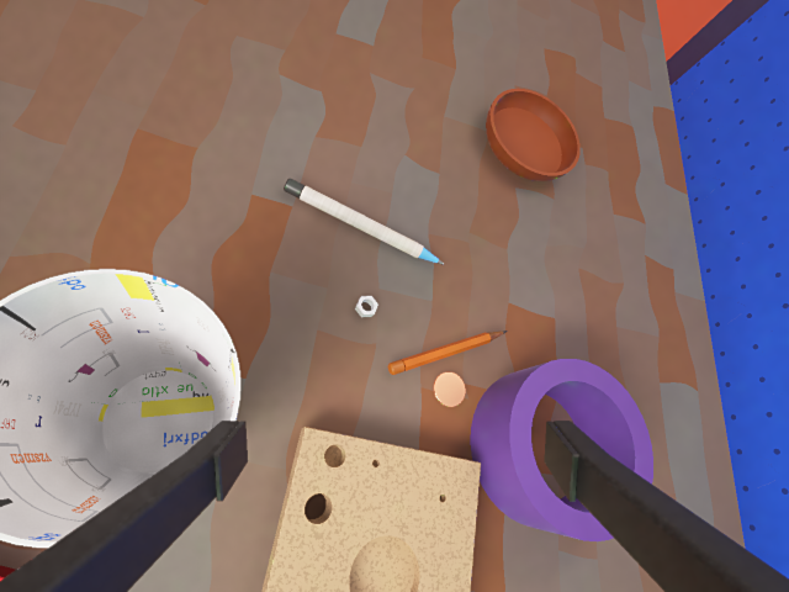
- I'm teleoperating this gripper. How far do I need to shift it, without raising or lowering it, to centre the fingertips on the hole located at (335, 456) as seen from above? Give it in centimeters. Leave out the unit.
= 1.2
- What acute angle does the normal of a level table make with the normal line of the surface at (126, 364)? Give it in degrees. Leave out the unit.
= 79
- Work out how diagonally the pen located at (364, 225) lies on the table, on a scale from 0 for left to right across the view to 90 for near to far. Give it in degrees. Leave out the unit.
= 21
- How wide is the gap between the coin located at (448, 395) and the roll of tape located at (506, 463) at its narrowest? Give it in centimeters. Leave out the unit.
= 1.2
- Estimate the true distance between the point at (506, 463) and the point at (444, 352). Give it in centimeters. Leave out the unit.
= 8.1
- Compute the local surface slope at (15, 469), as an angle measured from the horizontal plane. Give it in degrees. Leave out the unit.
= 85
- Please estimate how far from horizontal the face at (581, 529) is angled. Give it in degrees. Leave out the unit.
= 0
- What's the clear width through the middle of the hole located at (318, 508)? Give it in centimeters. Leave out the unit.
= 1.5
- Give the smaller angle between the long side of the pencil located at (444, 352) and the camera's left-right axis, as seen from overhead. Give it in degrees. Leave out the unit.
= 20
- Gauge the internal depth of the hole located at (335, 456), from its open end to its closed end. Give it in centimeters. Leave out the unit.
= 1.0
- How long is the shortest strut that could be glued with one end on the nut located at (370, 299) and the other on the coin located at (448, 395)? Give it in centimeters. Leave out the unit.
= 6.2
